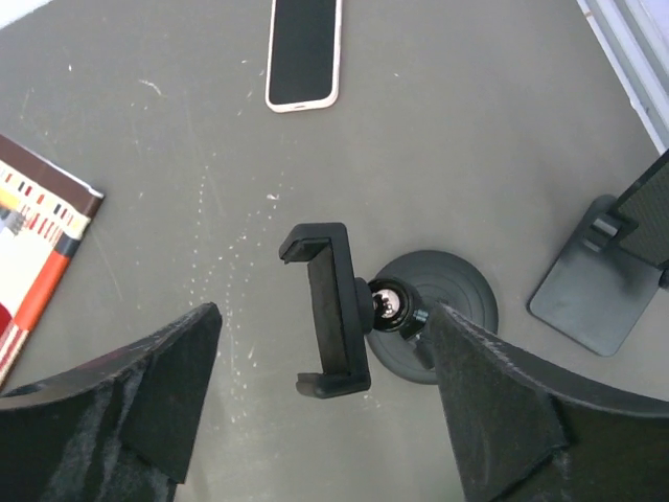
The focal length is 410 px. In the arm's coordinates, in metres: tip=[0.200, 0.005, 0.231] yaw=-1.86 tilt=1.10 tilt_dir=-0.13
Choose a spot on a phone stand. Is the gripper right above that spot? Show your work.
Phone stand: pixel (387, 309)
Spot straight below the gripper: (341, 314)
Error right in the picture ≈ 0.015 m
Error up in the picture ≈ 0.005 m
Picture right, in the arm's axes = (cos(yaw), sin(yaw)) = (cos(-1.86), sin(-1.86)) = (-0.285, -0.958)
Picture up, in the arm's axes = (-sin(yaw), cos(yaw)) = (0.958, -0.285)
Move = error right * picture right + error up * picture up = 0.015 * (-0.285, -0.958) + 0.005 * (0.958, -0.285) = (0.001, -0.016) m
New position = tip + move = (0.200, 0.005) + (0.001, -0.016) = (0.201, -0.011) m
Distance to move = sqrt(0.001^2 + (-0.016)^2) = 0.016 m
Lined up (within 0.02 m)? 0.016 < 0.02, so yes
